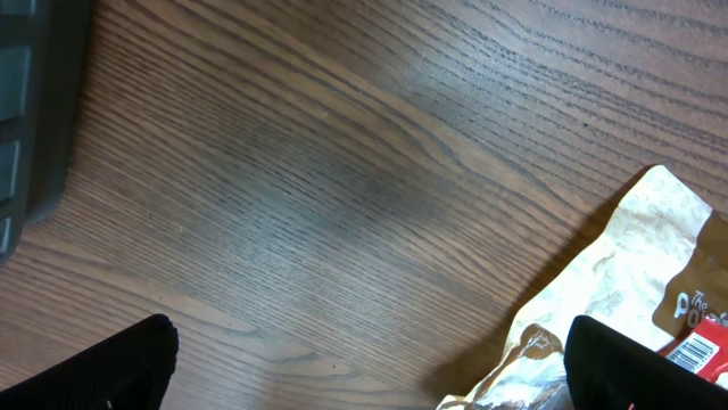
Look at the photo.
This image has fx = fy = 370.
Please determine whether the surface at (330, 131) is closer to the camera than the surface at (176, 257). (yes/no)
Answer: Yes.
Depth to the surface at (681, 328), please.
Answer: About 7.2 inches.
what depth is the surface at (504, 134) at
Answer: About 7.0 inches.
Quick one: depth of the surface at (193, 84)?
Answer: About 6.9 inches.
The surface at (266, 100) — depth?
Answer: About 6.9 inches.
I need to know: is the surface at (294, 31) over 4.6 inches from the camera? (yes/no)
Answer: Yes.
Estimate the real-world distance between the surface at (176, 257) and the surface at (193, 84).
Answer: About 4.0 inches.
